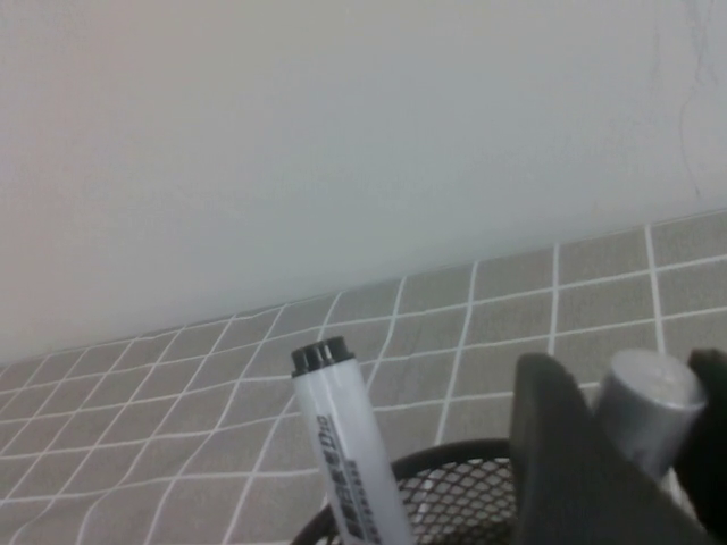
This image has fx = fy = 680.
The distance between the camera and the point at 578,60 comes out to 14in.
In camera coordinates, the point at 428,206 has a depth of 17in.
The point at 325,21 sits 15in from the camera.
